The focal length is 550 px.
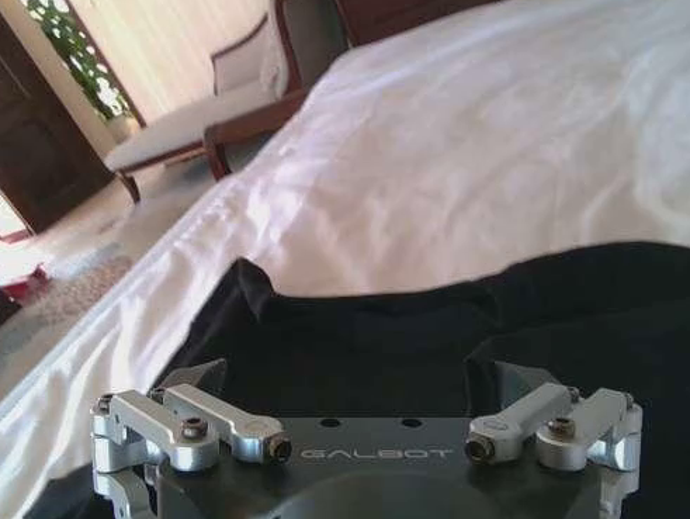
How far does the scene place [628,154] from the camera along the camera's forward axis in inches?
19.08

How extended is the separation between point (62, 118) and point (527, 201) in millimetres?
5120

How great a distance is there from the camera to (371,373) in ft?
1.31

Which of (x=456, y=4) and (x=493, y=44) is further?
(x=456, y=4)

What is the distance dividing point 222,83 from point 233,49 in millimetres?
259

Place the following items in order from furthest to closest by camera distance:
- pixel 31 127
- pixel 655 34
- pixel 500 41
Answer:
pixel 31 127 > pixel 500 41 > pixel 655 34

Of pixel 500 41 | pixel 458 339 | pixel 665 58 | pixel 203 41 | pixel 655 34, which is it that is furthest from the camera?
pixel 203 41

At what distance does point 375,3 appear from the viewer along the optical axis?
2.78 m

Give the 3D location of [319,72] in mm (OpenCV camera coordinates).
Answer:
(-141, -1036, 3015)

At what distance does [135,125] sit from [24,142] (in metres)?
0.91

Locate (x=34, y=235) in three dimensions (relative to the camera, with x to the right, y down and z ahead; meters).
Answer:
(-2.552, -0.196, 4.427)

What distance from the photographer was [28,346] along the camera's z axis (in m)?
2.51

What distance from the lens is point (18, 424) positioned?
1.871ft

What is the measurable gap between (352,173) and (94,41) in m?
4.20

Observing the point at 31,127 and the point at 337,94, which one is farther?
the point at 31,127

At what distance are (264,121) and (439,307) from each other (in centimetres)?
136.6

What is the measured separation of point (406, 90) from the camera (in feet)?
3.03

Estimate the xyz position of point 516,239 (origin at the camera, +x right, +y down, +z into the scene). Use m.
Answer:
(0.142, -0.017, 0.461)

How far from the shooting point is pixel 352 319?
1.414 feet

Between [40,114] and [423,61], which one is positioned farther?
[40,114]

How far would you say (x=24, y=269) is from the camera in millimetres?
3461

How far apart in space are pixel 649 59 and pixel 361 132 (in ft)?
1.29

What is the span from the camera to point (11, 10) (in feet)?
14.23
